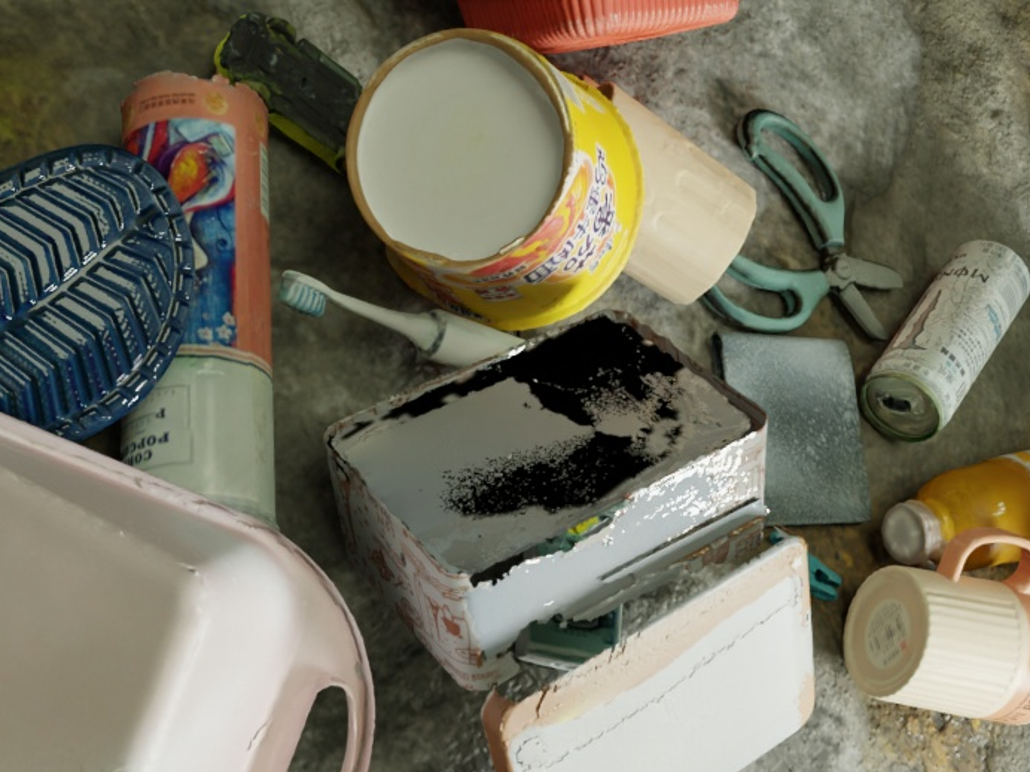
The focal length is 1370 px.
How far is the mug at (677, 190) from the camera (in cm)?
78.3
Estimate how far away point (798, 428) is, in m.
0.817
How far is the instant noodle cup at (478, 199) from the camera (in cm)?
66.5
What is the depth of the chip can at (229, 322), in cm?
63.0
